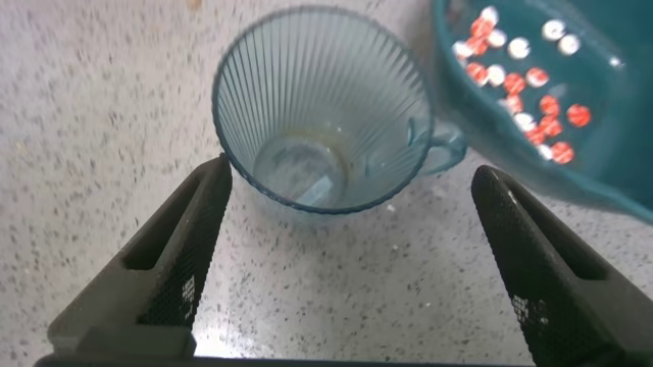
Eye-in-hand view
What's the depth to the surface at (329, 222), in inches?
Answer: The camera is 8.8 inches from the surface at (329, 222).
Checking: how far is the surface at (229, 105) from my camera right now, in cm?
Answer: I'd estimate 14.2 centimetres.
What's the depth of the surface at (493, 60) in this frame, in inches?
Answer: Depth: 10.4 inches.
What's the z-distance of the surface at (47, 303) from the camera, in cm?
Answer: Close to 18.5 centimetres.
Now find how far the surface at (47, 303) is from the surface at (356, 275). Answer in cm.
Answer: They're about 18.1 centimetres apart.
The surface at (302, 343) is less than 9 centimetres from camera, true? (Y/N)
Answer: N.
